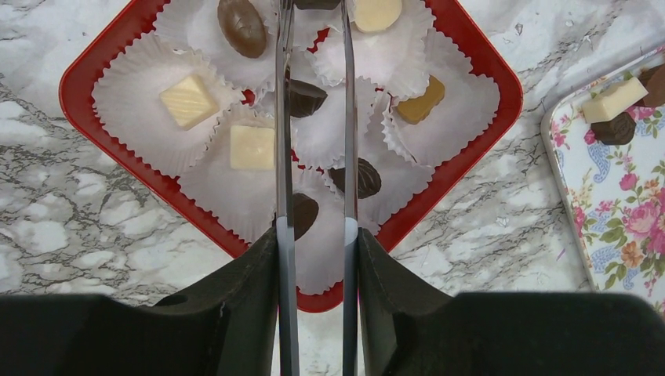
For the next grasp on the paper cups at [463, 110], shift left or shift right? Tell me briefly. Relative to my fingers, the paper cups at [463, 110] is on my right.
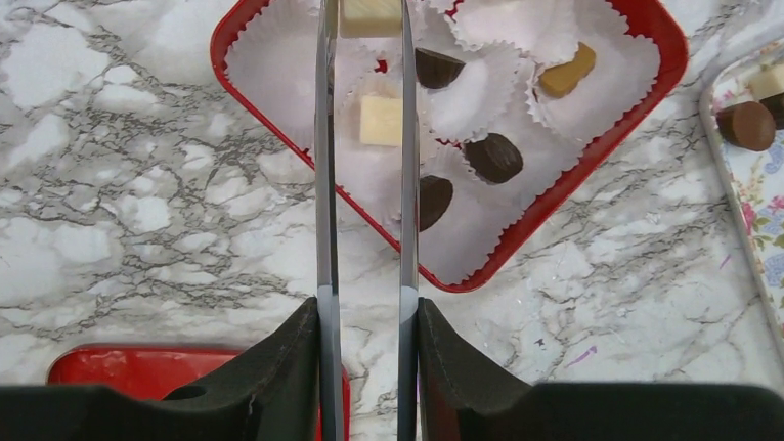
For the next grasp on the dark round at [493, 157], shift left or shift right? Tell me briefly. Relative to my fingers, the dark round at [493, 157] is on my right.
